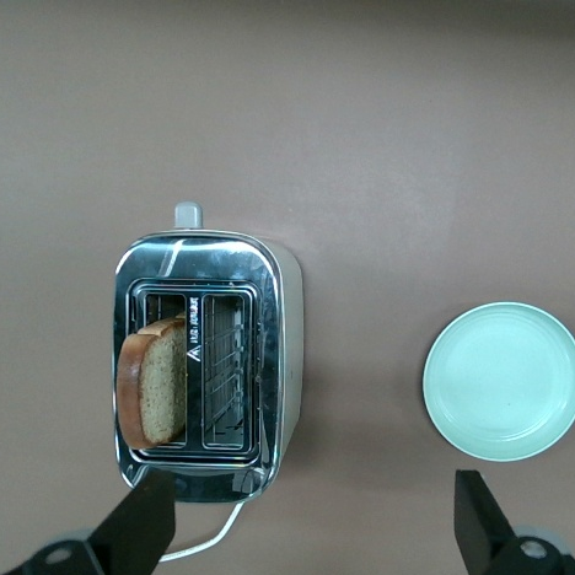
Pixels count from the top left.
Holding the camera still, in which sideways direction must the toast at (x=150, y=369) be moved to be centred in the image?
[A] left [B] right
[B] right
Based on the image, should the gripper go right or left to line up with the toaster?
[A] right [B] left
[B] left
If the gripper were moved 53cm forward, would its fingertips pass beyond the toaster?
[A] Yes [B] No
[A] Yes
